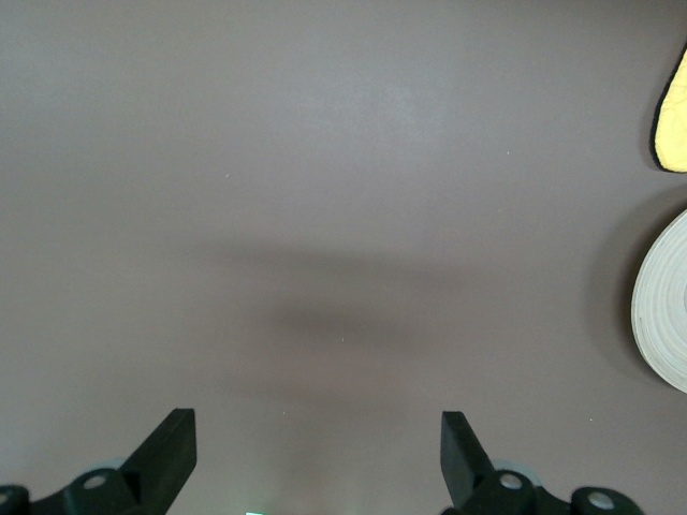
[request] Range to the surface at (528, 17)? Reply in plain English.
[reply] That's 0.501m.
[request] What depth would a depth sensor at the camera report for the surface at (48, 145)? Reply in plain English.
[reply] Roughly 0.558m.
[request] Nearer to camera: the surface at (660, 163), or the surface at (610, 473)? Reply in plain English.
[reply] That would be the surface at (660, 163).
[request] Could you estimate how far the surface at (424, 266) is from the camera? Reply in plain English.
[reply] The camera is 0.571m from the surface at (424, 266).
